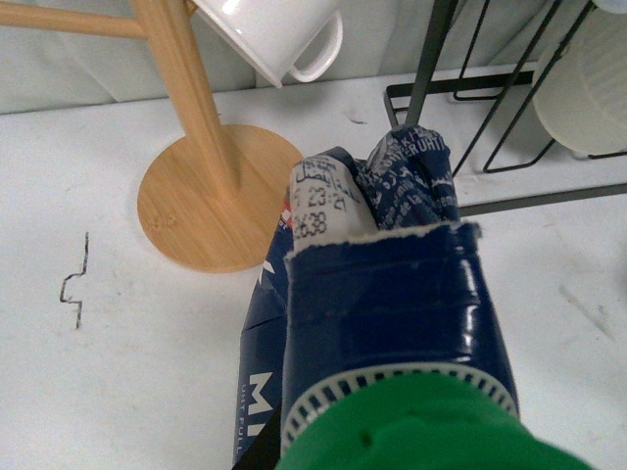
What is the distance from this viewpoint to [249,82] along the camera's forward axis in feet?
1.108

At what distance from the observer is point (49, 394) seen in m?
0.231

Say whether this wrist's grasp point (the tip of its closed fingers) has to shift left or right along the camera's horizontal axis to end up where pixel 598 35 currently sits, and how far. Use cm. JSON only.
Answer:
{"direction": "right", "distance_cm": 12.9}

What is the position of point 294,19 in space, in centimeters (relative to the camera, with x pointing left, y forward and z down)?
(0.9, 17.8, -10.2)

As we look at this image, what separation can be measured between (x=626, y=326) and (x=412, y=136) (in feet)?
0.886

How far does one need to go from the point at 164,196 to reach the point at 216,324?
0.333 ft

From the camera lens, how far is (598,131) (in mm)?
214

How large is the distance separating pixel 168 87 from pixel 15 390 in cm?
20.0

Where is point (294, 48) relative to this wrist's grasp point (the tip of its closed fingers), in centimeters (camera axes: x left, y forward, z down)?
(1.8, 8.8, -11.5)

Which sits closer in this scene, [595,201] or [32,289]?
[32,289]

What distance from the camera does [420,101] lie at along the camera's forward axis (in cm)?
26.1

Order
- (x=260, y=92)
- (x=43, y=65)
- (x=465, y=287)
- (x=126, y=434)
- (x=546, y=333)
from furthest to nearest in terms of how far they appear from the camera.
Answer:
1. (x=260, y=92)
2. (x=43, y=65)
3. (x=546, y=333)
4. (x=126, y=434)
5. (x=465, y=287)

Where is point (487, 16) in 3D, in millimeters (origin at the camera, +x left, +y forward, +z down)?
(-129, 286, -166)

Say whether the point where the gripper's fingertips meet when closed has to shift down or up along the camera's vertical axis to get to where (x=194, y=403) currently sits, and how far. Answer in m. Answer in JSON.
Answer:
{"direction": "down", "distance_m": 0.074}

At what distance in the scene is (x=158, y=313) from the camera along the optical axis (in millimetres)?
253

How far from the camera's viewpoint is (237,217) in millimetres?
272

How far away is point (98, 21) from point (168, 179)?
0.467 feet

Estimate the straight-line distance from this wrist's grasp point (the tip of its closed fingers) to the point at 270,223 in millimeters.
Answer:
176

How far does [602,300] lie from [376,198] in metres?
0.270

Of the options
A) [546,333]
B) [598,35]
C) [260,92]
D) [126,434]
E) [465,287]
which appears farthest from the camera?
[260,92]

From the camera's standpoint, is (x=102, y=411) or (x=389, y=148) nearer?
(x=389, y=148)

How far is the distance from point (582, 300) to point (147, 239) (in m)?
0.302

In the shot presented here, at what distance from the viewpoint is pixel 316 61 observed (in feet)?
0.753

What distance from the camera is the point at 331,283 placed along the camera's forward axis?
0.171ft

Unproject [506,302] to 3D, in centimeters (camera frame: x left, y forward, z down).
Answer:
(-12.8, 25.8, 4.0)

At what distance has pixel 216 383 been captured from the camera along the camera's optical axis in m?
0.233

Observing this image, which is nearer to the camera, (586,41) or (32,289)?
(586,41)
